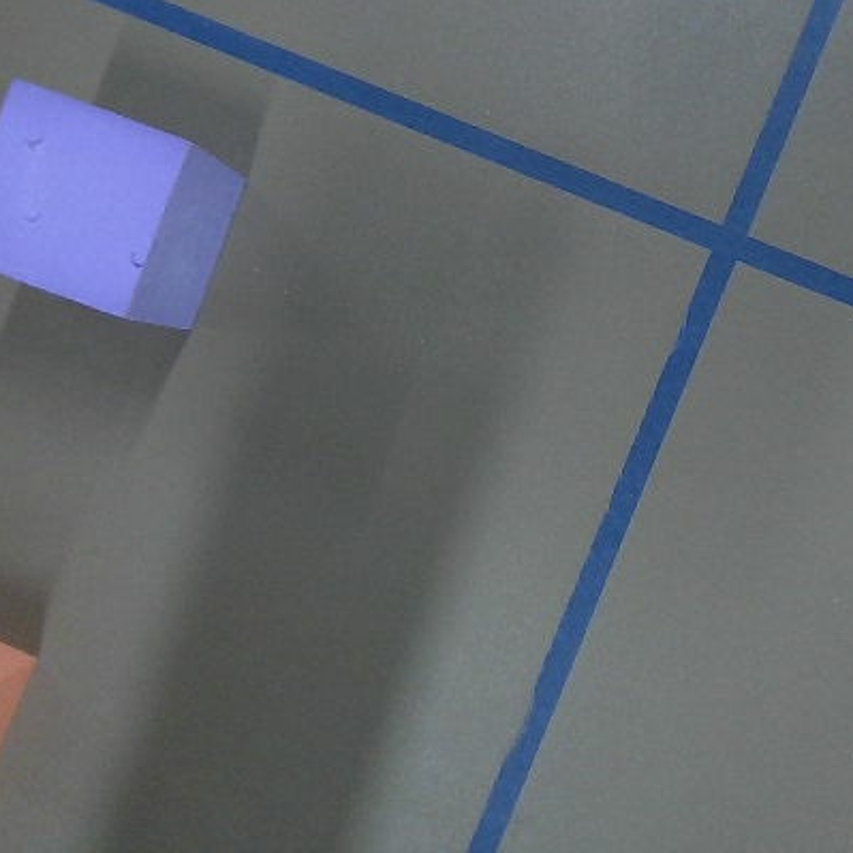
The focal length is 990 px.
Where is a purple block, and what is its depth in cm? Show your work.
Location: (92, 206)
Opposite edges: (66, 296), (131, 122)
Apparent size = sqrt((131 - 66)**2 + (296 - 122)**2) = 186 px
Real size ~ 5.8 cm
Depth = focal length * real size / apparent size = 990 * 5.8 / 186 = 30.9 cm
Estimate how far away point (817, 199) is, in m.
0.368
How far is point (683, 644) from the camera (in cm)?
36.1
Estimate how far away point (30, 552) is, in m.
0.362
